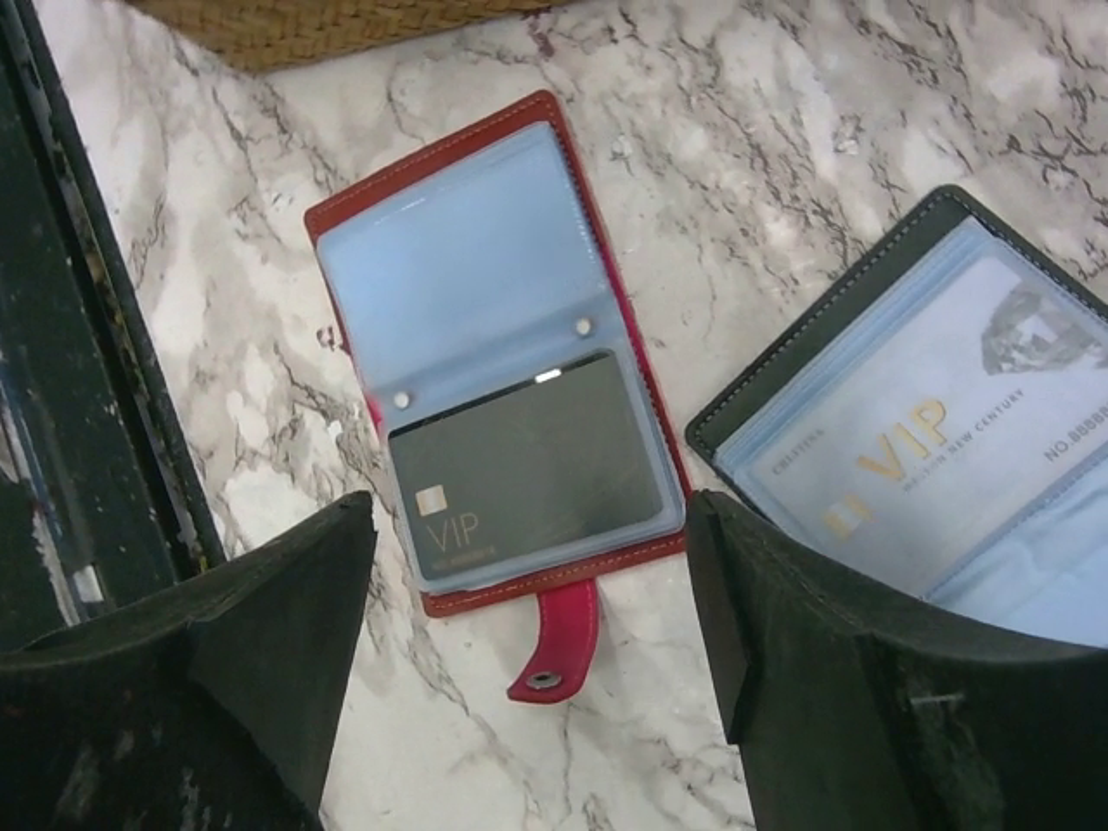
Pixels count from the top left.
Question: Ignore everything else; how wide is the dark card @ column 521, row 471?
Options: 0.054 m | 0.029 m
Answer: 0.054 m

Question: i need the depth for the dark card @ column 521, row 471
Options: 0.221 m | 0.151 m
Answer: 0.221 m

Question: What's the spatial distance between the dark card @ column 521, row 471 and the red card holder @ column 541, row 108?
Options: 0.122 m | 0.261 m
Answer: 0.122 m

